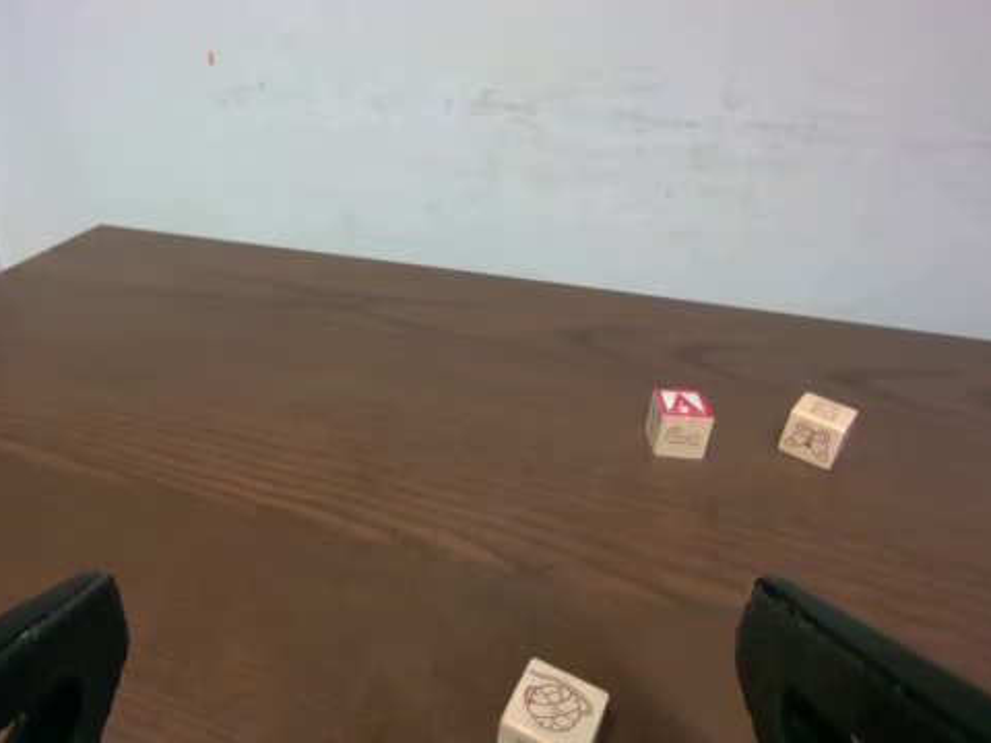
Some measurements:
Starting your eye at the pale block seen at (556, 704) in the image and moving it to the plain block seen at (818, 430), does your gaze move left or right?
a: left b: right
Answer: b
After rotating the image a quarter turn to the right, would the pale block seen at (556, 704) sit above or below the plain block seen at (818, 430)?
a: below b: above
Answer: b
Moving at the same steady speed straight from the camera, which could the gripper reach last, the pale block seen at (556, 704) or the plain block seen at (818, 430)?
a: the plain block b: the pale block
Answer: a
